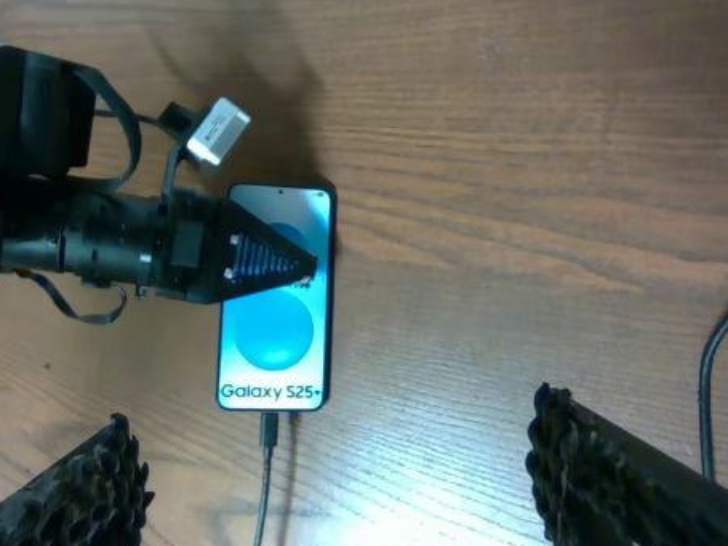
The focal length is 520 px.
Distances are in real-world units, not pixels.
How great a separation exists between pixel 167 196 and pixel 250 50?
7.13 inches

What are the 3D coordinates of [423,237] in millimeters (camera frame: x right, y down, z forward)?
(38, -24, 350)

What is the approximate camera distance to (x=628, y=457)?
0.07 meters

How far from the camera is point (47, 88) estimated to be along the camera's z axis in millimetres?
256

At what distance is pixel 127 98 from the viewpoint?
18.51 inches

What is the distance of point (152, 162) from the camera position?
1.475ft

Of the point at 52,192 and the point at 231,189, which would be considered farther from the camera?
the point at 231,189

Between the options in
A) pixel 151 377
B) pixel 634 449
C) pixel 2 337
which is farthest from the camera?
pixel 2 337

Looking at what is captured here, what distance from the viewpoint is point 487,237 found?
0.34m

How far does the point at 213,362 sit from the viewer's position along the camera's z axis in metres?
0.41

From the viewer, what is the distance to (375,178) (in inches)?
14.46

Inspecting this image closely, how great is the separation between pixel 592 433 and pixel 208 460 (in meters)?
0.38

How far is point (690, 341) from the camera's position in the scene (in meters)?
0.29

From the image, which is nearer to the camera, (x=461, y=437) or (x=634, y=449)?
(x=634, y=449)

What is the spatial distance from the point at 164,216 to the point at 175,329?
15.6 cm

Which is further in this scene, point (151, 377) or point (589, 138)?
point (151, 377)

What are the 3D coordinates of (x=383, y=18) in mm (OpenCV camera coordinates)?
(13, -185, 375)

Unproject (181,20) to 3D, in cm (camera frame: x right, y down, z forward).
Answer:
(-16.5, -22.9, 45.1)

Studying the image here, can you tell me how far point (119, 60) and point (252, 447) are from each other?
38.1 centimetres

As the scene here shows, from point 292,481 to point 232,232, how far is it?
187mm

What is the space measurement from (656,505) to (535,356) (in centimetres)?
26.3

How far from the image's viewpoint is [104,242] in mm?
283

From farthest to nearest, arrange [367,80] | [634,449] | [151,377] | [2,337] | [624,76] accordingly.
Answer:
[2,337]
[151,377]
[367,80]
[624,76]
[634,449]
